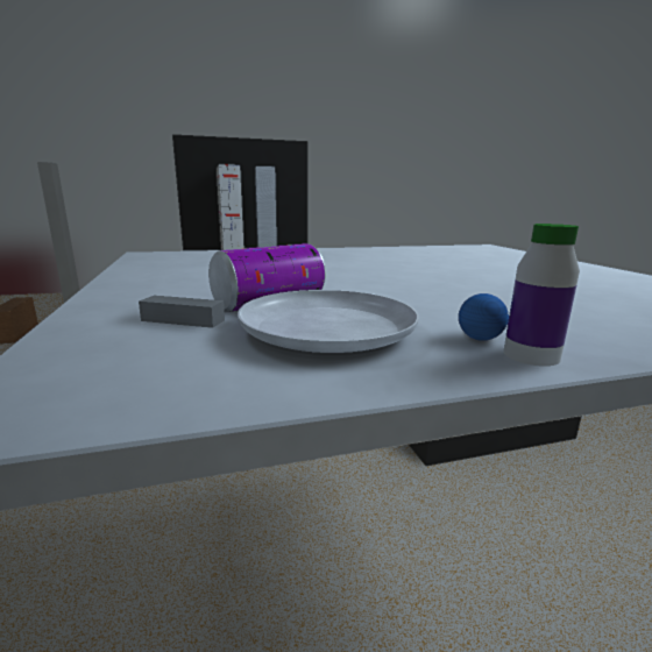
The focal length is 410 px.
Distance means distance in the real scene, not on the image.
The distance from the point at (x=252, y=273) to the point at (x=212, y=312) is 62 mm.
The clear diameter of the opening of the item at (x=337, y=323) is 164 mm.
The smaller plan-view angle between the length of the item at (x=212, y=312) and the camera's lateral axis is 13°.
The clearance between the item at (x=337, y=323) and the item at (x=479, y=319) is 36 mm.
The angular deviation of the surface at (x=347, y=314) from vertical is 90°.
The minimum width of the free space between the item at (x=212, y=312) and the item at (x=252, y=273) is 11 mm.
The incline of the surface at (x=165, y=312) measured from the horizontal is 90°.
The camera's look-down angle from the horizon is 18°.
